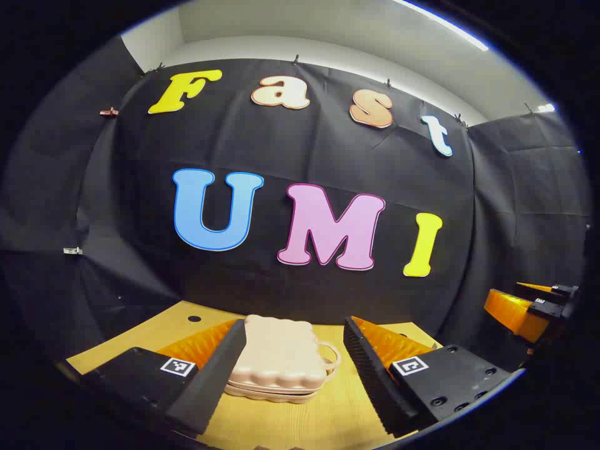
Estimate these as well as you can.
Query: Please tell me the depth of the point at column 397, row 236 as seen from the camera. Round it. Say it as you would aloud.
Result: sixty-nine centimetres
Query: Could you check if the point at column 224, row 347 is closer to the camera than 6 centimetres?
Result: no
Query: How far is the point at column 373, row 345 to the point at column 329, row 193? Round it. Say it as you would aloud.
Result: sixty-two centimetres
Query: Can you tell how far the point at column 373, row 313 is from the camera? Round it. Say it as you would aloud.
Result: sixty-nine centimetres
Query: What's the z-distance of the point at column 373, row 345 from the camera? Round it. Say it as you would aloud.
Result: nine centimetres
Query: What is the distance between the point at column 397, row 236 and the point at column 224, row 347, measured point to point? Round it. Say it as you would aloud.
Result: seventy-three centimetres
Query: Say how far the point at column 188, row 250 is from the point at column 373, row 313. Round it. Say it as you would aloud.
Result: seventy-six centimetres
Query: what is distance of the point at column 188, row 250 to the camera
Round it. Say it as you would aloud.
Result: sixty-three centimetres
